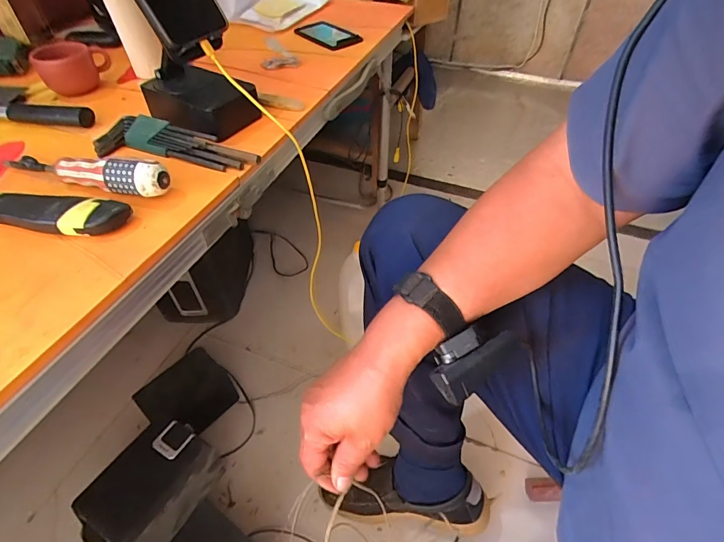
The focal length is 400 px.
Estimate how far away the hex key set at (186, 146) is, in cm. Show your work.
Endpoints: (93, 141), (260, 161)
Real span ≈ 17.6 cm
Apparent span = √((260 - 93)² + (161 - 141)²) = 168 px
Distance from the camera = focal length · real span / apparent span = 400 · 17.6 / 168 = 41.9 cm
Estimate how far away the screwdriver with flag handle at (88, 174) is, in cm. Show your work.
Endpoints: (6, 162), (170, 183)
Real span ≈ 15.6 cm
Apparent span = √((170 - 6)² + (183 - 162)²) = 165 px
Distance from the camera = focal length · real span / apparent span = 400 · 15.6 / 165 = 37.8 cm
